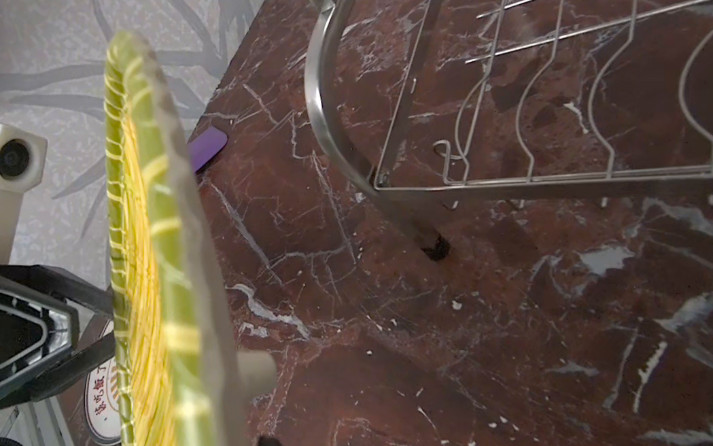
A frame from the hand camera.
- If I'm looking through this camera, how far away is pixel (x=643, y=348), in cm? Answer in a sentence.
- Along the camera's viewing axis, pixel (x=643, y=348) is 25.9 cm out.
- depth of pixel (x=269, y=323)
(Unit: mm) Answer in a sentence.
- The estimated depth of pixel (x=269, y=323) from the camera is 394 mm.
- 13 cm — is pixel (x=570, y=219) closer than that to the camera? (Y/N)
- N
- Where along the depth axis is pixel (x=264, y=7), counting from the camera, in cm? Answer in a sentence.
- The estimated depth of pixel (x=264, y=7) from the camera is 70.2 cm.
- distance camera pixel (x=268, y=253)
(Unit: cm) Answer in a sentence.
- Measured from the camera, pixel (x=268, y=253) is 43.7 cm away.
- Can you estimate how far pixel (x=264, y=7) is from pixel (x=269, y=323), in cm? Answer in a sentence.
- A straight line from pixel (x=269, y=323) to pixel (x=264, y=7) would be 51.1 cm long.
